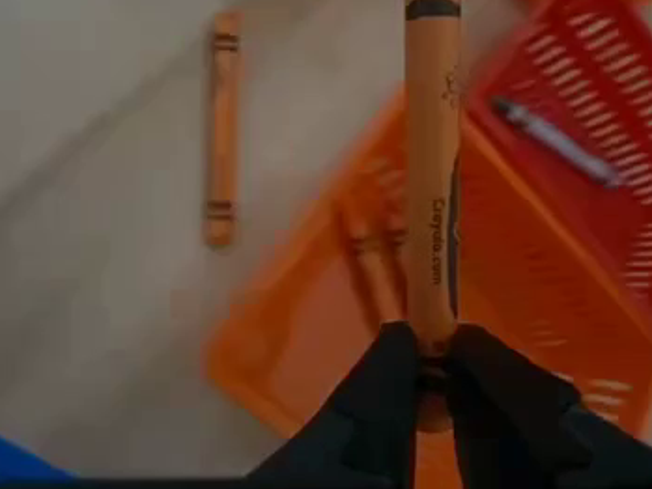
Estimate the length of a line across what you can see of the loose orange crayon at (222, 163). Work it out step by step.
Physical span: about 8.8 cm
Endpoints: (220, 247), (226, 12)
Span in the image = sqrt((226 - 220)^2 + (247 - 12)^2) = 235 px
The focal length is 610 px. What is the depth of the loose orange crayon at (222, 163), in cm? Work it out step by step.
Depth = focal length * physical span / span in the image = 610 * 8.8 / 235 = 22.8 cm
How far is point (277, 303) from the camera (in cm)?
21.9
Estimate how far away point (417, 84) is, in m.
0.09
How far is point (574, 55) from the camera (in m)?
0.29
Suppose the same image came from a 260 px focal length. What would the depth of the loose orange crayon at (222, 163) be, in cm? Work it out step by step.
Depth = focal length * physical span / span in the image = 260 * 8.8 / 235 = 9.7 cm
